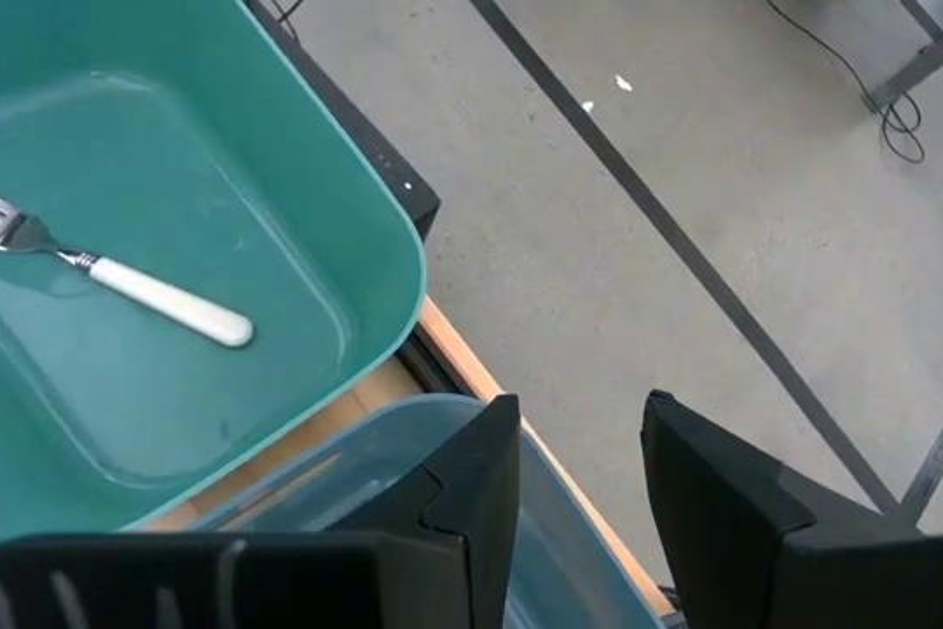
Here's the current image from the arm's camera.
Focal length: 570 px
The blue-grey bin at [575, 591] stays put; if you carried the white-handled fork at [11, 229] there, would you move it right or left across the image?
Right.

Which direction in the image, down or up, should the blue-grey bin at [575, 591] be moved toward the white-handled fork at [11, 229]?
Up.

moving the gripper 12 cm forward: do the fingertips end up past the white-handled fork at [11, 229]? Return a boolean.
False

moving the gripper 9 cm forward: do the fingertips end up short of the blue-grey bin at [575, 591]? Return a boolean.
True

